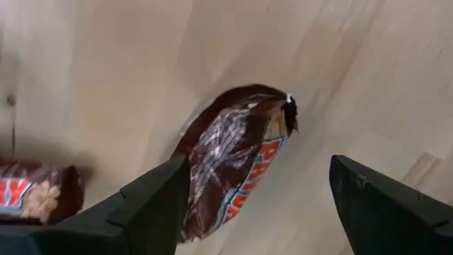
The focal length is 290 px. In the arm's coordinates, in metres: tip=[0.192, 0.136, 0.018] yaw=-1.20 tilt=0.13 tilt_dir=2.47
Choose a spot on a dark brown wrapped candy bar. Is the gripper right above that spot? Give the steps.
Dark brown wrapped candy bar: pixel (234, 164)
Spot straight below the gripper: (264, 158)
Offset right in the picture ≈ -0.012 m
Offset up in the picture ≈ -0.003 m
Picture right, in the arm's axes = (cos(yaw), sin(yaw)) = (cos(-1.20), sin(-1.20)) = (0.362, -0.932)
Picture up, in the arm's axes = (-sin(yaw), cos(yaw)) = (0.932, 0.362)
Move = offset right * picture right + offset up * picture up = -0.012 * (0.362, -0.932) + (-0.003) * (0.932, 0.362) = (-0.007, 0.010) m
Target = tip + move = (0.192, 0.136) + (-0.007, 0.010) = (0.185, 0.146) m
Length of the move = sqrt((-0.007)^2 + 0.010^2) = 0.012 m
Lined up (within 0.02 m)? 0.012 < 0.02, so yes
